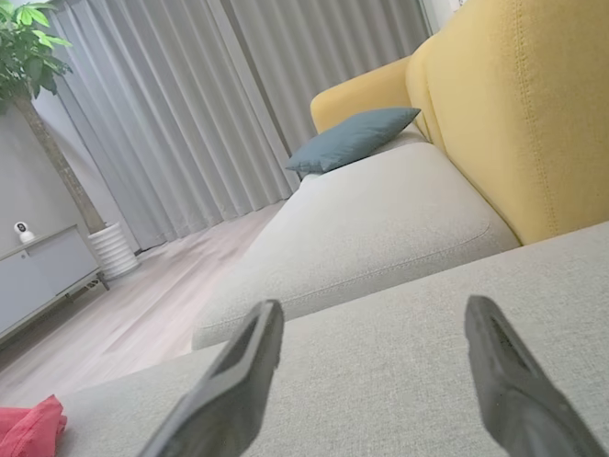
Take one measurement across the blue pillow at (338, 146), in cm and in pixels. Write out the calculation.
Real span ~ 53.2 cm
Endpoints: (294, 170), (410, 108)
Span in pixels = sqrt((410 - 294)**2 + (170 - 108)**2) = 132 px
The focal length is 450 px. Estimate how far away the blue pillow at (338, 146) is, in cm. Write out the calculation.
Depth = focal length * real span / span in pixels = 450 * 53.2 / 132 = 181.4 cm
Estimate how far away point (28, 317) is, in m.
2.429
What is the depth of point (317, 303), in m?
0.689
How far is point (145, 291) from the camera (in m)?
2.645
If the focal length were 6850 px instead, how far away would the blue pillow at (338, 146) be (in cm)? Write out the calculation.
Depth = focal length * real span / span in pixels = 6850 * 53.2 / 132 = 2760.8 cm
